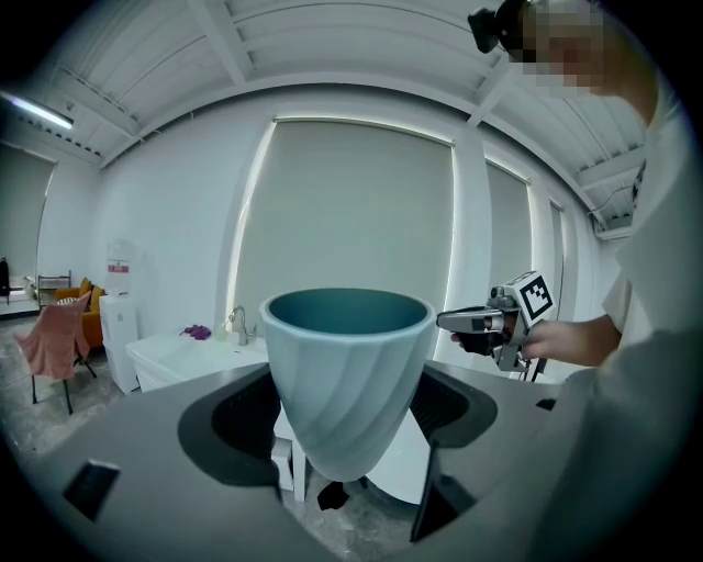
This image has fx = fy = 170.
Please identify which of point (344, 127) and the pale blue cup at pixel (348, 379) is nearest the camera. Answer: The closer one is the pale blue cup at pixel (348, 379).
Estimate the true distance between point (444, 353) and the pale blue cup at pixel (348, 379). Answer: Roughly 1.270 m.
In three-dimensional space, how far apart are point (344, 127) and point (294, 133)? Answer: Around 0.407 m, point to point.
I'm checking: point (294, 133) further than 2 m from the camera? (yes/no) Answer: No.
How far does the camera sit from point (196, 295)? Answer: I'd estimate 0.895 m.
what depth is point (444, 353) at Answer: I'd say 1.031 m.
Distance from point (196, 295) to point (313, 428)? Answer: 1.321 m
